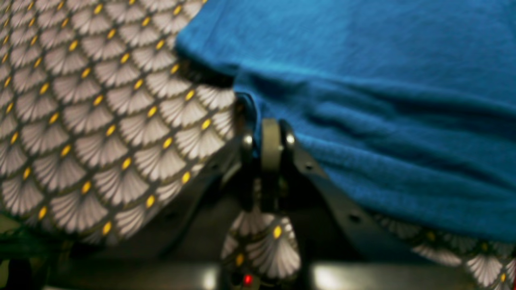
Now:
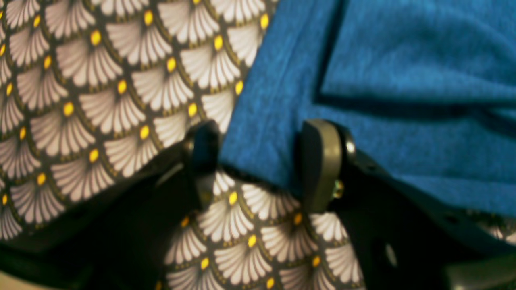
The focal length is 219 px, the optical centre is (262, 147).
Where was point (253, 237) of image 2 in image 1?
[206, 119]
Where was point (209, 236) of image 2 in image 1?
[170, 120]
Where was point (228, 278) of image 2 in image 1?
[186, 152]
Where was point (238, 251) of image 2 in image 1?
[194, 130]
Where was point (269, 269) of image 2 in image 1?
[221, 142]
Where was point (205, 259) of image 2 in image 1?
[167, 138]
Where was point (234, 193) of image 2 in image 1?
[190, 90]
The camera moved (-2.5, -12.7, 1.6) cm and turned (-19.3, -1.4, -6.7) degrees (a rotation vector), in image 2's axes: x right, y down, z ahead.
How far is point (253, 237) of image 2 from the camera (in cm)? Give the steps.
Same point in image 1: (206, 119)
Lens distortion: small
With the camera's turn undone = (206, 119) rotated by (19.3, 1.4, 6.7) degrees = (214, 31)
Parallax in y = 31 - 237 = -206 px
Pixels from centre = 31 - 147 = -116 px
Depth = (focal length * move down - pixels from centre * move ahead) / parallax = (219 * (-12.7) - (-116) * 1.6) / (-206) = (-2781.3 - (-185.6)) / (-206) = -2595.7 / (-206) = 12.6 cm
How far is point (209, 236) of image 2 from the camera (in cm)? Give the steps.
Same point in image 1: (170, 120)
Lens distortion: small
With the camera's turn undone = (170, 120) rotated by (19.3, 1.4, 6.7) degrees = (175, 27)
Parallax in y = 27 - 236 = -209 px
Pixels from centre = 27 - 147 = -120 px
Depth = (focal length * move down - pixels from centre * move ahead) / parallax = (219 * (-12.7) - (-120) * 1.6) / (-209) = (-2781.3 - (-192)) / (-209) = -2589.3 / (-209) = 12.4 cm
